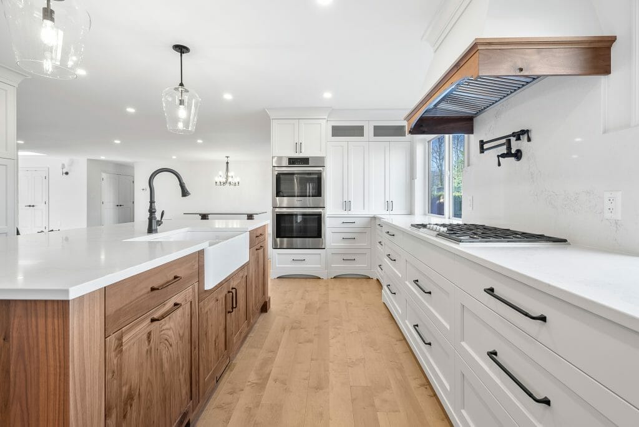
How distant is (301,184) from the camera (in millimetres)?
4246

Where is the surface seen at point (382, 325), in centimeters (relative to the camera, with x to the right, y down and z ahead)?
(56, 99, 264)

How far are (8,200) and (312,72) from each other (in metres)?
3.32

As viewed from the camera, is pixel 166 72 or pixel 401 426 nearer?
pixel 401 426

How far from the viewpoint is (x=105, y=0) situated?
77.2 inches

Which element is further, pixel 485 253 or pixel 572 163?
pixel 572 163

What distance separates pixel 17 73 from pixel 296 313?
12.2ft

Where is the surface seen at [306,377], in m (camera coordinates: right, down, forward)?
(-0.08, 1.01, 1.85)

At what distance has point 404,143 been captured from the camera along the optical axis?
4391 millimetres

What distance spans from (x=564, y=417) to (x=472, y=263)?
557 mm

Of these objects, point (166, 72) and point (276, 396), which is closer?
point (276, 396)

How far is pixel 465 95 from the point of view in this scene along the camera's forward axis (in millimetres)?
1964

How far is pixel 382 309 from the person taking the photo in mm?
3062

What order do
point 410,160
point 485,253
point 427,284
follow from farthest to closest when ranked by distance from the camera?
point 410,160
point 427,284
point 485,253

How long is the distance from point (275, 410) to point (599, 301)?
1.49 metres

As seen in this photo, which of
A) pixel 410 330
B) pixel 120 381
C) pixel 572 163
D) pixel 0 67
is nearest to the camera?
pixel 120 381

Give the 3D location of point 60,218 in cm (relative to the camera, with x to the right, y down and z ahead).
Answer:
(-783, 14, 902)

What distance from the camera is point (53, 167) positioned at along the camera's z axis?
902 centimetres

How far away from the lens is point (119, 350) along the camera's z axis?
2.97 feet

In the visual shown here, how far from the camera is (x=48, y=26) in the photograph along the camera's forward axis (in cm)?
128

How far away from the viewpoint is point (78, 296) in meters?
0.73

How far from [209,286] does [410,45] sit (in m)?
2.46

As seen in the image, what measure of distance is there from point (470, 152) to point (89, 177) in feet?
34.9
